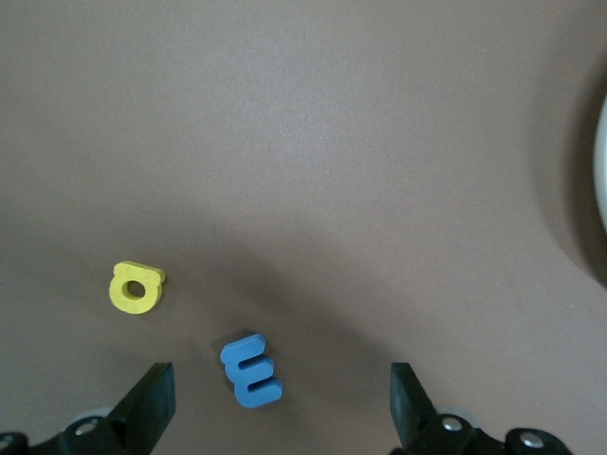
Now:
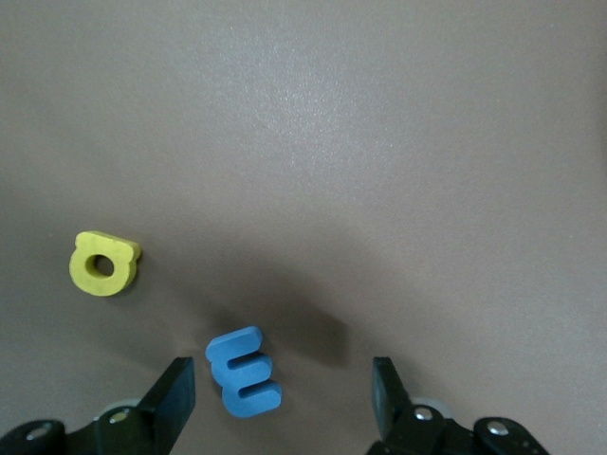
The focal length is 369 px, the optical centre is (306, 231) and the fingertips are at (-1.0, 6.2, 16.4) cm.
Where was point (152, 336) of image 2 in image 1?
[177, 345]
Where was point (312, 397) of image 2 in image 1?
[307, 390]
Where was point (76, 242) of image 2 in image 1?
[114, 271]
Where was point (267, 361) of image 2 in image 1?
[270, 362]
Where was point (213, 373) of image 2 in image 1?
[227, 373]
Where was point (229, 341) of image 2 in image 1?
[239, 347]
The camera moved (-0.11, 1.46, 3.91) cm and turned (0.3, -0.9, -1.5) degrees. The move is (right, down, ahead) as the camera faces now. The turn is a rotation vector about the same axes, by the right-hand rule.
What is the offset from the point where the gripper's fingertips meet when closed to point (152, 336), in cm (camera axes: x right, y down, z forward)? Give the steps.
In image 1: (177, 345)
Lens distortion: small
Corrected for the turn = (177, 345) rotated by (-0.3, 0.9, 1.5) degrees = (180, 343)
Parallax in x = 180 − 152 = 28 px
Pixels from centre = 180 − 306 = -126 px
Depth = (focal length × move right − pixels from centre × move ahead) / parallax = (369 × (-0.11) − (-126) × 3.91) / 28 = (-40.59 − (-492.66)) / 28 = 452.07 / 28 = 16.1 cm
Right of the camera = (x − centre x) × depth / focal length = (152 − 306) × 16.1 / 369 = -6.7 cm
Down from the camera = (y − centre y) × depth / focal length = (336 − 231) × 16.1 / 369 = 4.6 cm
From the fingertips = (right, down, depth) − fingertips = (-6.7, 4.6, 16.1) − (-1.0, 6.2, 16.4) = (-5.7, -1.6, -0.3) cm
Would the fingertips close on that exact spot? no
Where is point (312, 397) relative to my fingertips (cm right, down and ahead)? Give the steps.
In image 1: (307, 390)
Lens distortion: small
Corrected for the turn = (307, 390) rotated by (-0.3, 0.9, 1.5) degrees = (309, 392)
Parallax in y = 392 − 397 = -5 px, too small to triangulate
Depth ≈ 16.9 cm
Right of the camera = (x − centre x) × depth / focal length = (312 − 306) × 16.9 / 369 = 0.3 cm
Down from the camera = (y − centre y) × depth / focal length = (397 − 231) × 16.9 / 369 = 7.6 cm
From the fingertips = (right, down, depth) − fingertips = (0.3, 7.6, 16.9) − (-1.0, 6.2, 16.4) = (1.3, 1.4, 0.5) cm
Would the fingertips close on that exact spot? maybe
